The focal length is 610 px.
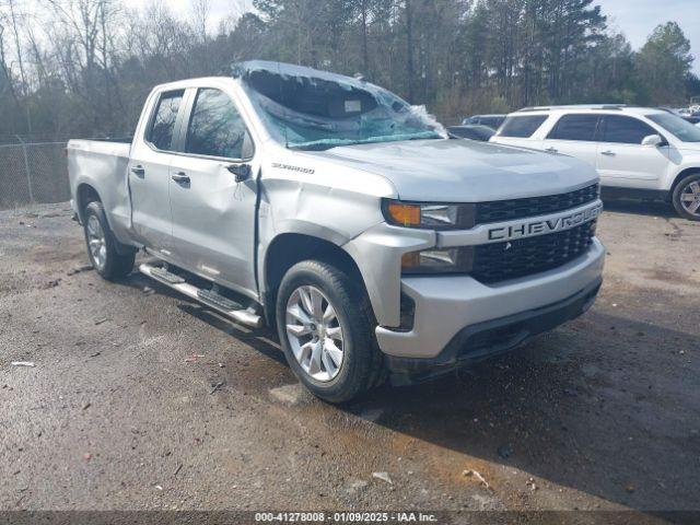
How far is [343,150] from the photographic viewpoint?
3.88 meters

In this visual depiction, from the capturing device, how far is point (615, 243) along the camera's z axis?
811 cm

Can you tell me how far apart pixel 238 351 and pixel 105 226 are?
2.48 m

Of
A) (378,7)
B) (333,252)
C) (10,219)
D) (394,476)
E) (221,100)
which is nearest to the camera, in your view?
(394,476)

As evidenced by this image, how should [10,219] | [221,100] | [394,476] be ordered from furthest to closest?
[10,219], [221,100], [394,476]

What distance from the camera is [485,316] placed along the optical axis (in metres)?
3.08

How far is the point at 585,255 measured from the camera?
12.7 feet

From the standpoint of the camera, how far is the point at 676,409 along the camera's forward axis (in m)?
3.62

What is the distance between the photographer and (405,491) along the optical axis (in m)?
2.92

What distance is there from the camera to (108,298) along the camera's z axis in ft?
20.0

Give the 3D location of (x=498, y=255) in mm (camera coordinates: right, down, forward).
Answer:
(779, -37, 3195)

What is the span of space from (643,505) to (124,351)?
3.69m

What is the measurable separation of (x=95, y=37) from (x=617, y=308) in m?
28.5

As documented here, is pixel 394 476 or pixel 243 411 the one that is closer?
pixel 394 476

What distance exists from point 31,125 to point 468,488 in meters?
29.5

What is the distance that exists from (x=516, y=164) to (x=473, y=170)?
40 cm

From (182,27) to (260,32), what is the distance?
3612 mm

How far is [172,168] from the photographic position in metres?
4.79

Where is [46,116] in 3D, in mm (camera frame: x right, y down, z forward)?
(-13924, -6699, 27875)

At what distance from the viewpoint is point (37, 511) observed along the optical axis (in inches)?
112

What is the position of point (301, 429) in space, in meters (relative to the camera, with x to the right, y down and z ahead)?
(-0.28, 0.96, 3.50)

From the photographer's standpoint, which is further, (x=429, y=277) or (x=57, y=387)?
(x=57, y=387)

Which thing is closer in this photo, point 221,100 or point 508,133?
point 221,100
